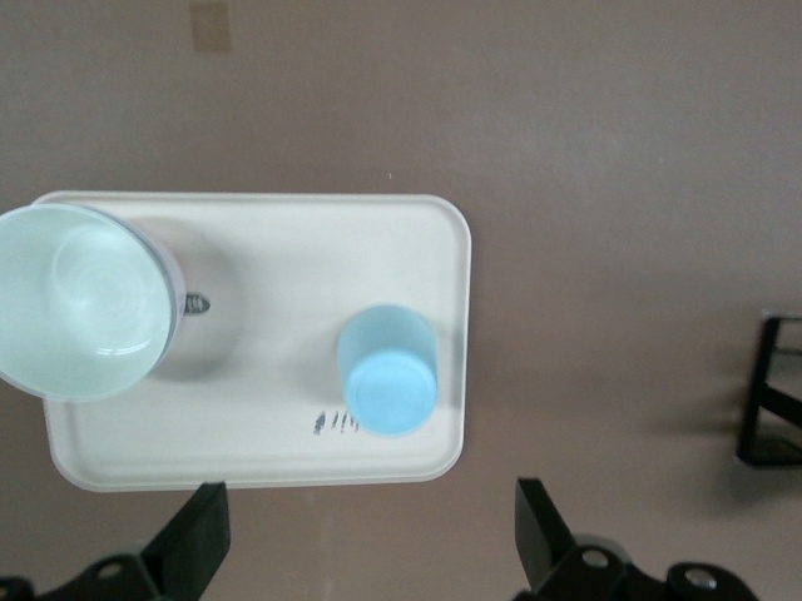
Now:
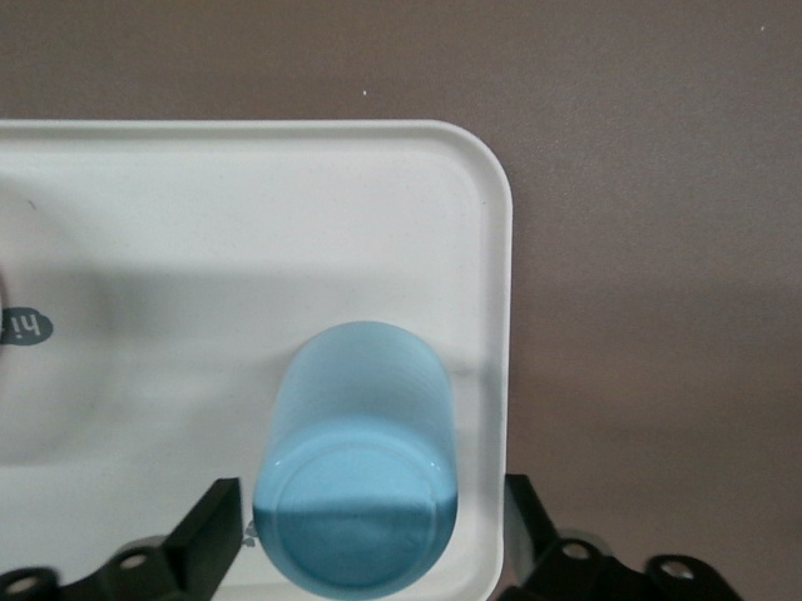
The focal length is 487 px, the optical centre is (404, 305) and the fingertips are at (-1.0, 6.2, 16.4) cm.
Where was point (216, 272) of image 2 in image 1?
[304, 275]
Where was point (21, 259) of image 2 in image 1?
[194, 266]
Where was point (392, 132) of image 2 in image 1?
[405, 200]
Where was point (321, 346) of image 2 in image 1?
[365, 315]
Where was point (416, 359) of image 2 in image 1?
[417, 324]
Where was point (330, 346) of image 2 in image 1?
[370, 315]
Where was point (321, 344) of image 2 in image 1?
[365, 315]
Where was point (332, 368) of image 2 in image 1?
[374, 328]
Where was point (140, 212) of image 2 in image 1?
[262, 241]
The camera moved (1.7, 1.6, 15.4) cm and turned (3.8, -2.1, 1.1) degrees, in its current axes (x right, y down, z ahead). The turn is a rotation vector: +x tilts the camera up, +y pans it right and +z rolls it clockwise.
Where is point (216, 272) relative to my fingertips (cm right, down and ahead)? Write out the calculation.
Match in image 1: (304, 275)
Lens distortion: small
Corrected for the turn = (304, 275) rotated by (-3.8, 2.1, -1.1) degrees = (322, 309)
Parallax in x = 322 - 216 = 106 px
Pixels from centre = 322 - 404 = -82 px
Depth = (focal length · move right - pixels from centre · move ahead) / parallax = (487 · 1.7 - (-82) · 15.4) / 106 = (827.9 - (-1262.8)) / 106 = 2090.7 / 106 = 19.7 cm
Right of the camera = (x - centre x) · depth / focal length = (216 - 404) · 19.7 / 487 = -7.6 cm
Down from the camera = (y - centre y) · depth / focal length = (272 - 305) · 19.7 / 487 = -1.3 cm
From the fingertips = (right, down, depth) - fingertips = (-7.6, -1.3, 19.7) - (-1.0, 6.2, 16.4) = (-6.6, -7.5, 3.3) cm
If I closed now, would that point be between the fingertips? no
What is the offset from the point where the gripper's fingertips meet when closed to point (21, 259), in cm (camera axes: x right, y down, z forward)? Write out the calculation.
Match in image 1: (194, 266)
Lens distortion: small
Corrected for the turn = (194, 266) rotated by (-3.8, 2.1, -1.1) degrees = (215, 303)
Parallax in x = 215 - 21 = 194 px
Pixels from centre = 215 - 404 = -189 px
Depth = (focal length · move right - pixels from centre · move ahead) / parallax = (487 · 1.7 - (-189) · 15.4) / 194 = (827.9 - (-2910.6)) / 194 = 3738.5 / 194 = 19.3 cm
Right of the camera ≈ -15.4 cm
Down from the camera ≈ -1.9 cm
From the fingertips = (right, down, depth) - fingertips = (-15.4, -1.9, 19.3) - (-1.0, 6.2, 16.4) = (-14.4, -8.1, 2.9) cm
If I closed now, would that point be between the fingertips? no
